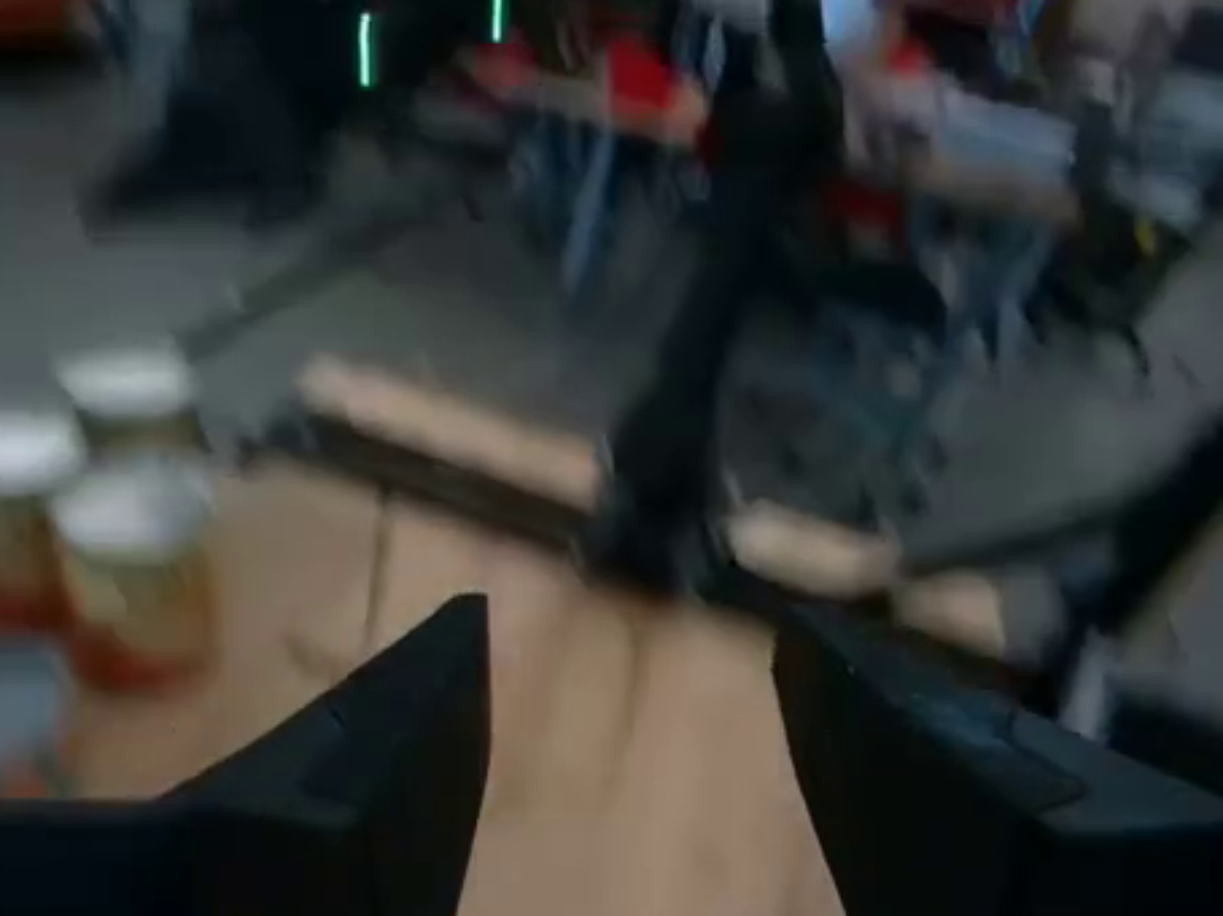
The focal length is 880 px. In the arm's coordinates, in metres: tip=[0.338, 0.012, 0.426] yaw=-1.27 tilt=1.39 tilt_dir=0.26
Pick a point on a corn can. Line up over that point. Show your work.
Corn can: at (127, 386)
Spot straight below the gripper: below the picture
Error right in the picture ≈ -0.206 m
Error up in the picture ≈ 0.325 m
Picture right, in the arm's axes = (cos(yaw), sin(yaw)) = (cos(-1.27), sin(-1.27)) = (0.296, -0.955)
Picture up, in the arm's axes = (-sin(yaw), cos(yaw)) = (0.955, 0.296)
Move = error right × picture right + error up × picture up = -0.206 × (0.296, -0.955) + 0.325 × (0.955, 0.296) = (0.249, 0.293) m
Target = tip + move = (0.338, 0.012) + (0.249, 0.293) = (0.587, 0.305) m
Distance to move = √(0.249² + 0.293²) = 0.385 m
Lined up before moving (within 0.02 m)? 0.385 ≥ 0.02, so no
